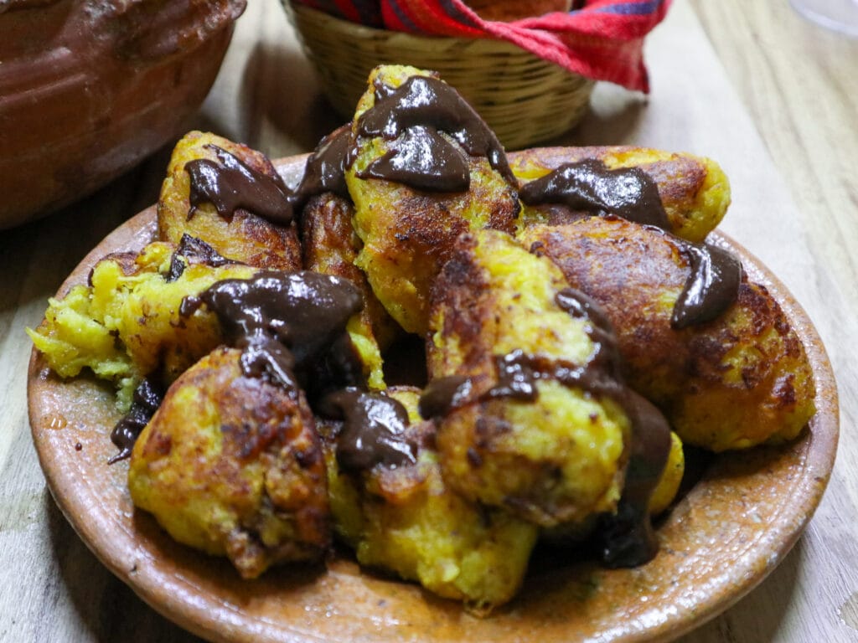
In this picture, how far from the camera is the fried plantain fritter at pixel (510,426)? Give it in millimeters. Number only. 304
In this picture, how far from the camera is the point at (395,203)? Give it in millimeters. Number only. 385
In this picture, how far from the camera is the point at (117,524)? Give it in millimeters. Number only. 330
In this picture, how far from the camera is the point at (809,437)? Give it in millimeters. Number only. 366
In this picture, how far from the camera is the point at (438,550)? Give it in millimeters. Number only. 319
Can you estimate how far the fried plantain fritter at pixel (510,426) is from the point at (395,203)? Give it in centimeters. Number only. 10.6
